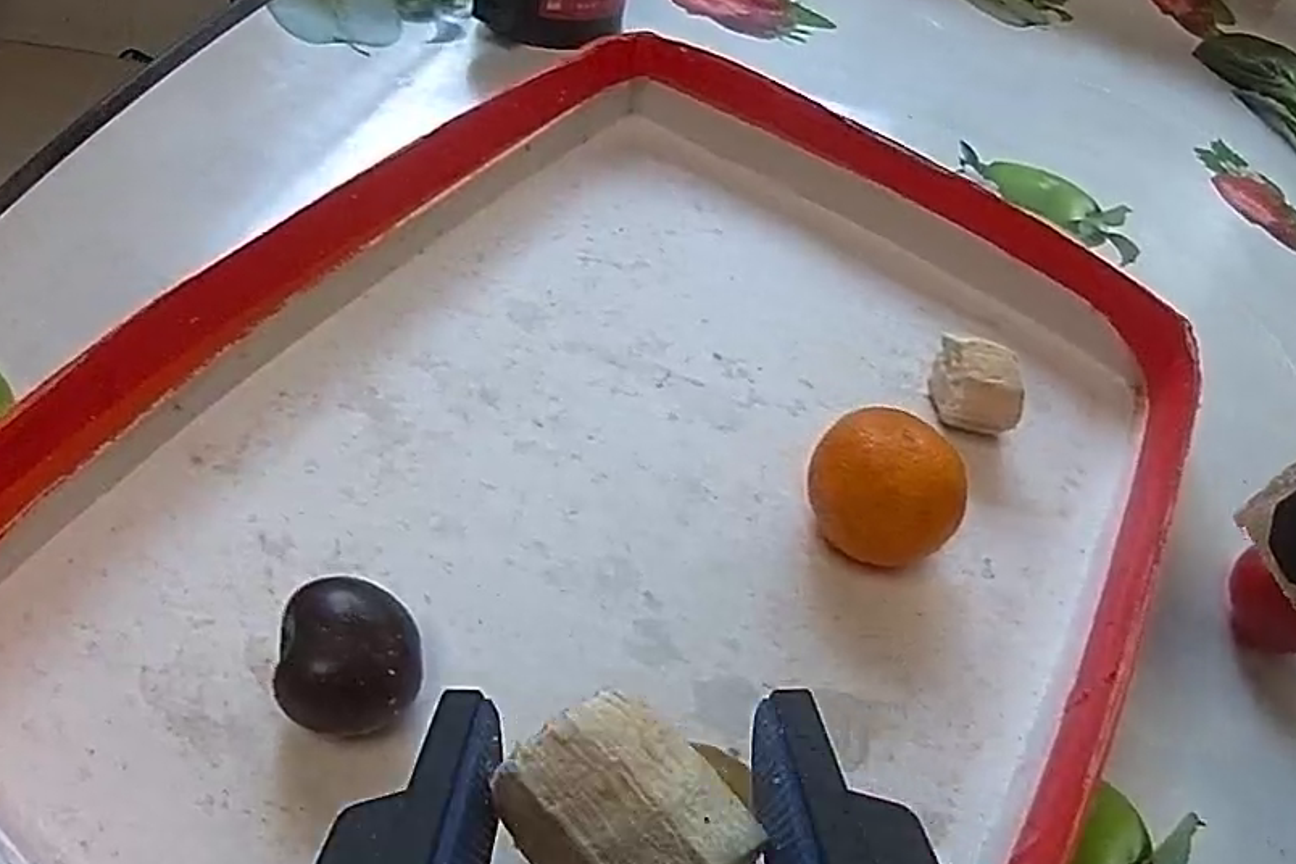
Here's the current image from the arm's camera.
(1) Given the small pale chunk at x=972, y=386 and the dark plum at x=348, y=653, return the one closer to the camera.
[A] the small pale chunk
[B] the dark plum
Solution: [B]
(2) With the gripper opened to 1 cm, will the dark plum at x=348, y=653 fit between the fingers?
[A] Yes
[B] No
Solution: [B]
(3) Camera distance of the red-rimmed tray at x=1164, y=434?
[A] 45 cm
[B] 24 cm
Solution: [B]
